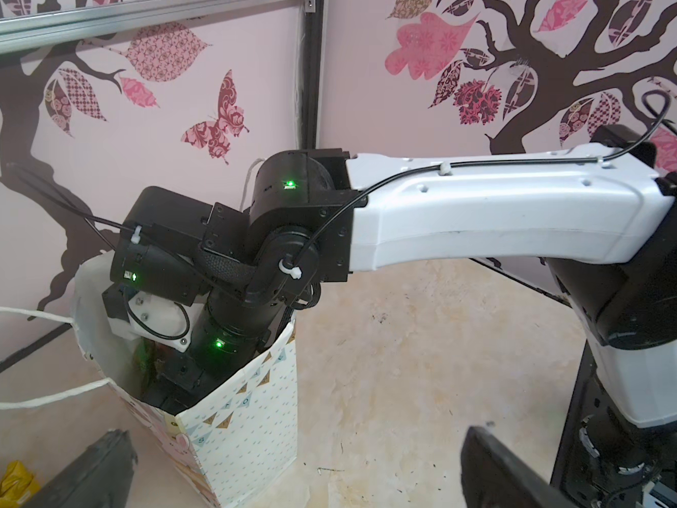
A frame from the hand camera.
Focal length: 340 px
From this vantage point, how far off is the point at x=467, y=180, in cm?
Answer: 21.7
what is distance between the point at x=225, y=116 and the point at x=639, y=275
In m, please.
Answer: 0.726
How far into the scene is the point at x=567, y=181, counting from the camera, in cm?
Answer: 22.1
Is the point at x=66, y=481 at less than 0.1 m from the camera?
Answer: Yes
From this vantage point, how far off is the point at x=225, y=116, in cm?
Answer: 73.6
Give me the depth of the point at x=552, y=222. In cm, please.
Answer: 22.8
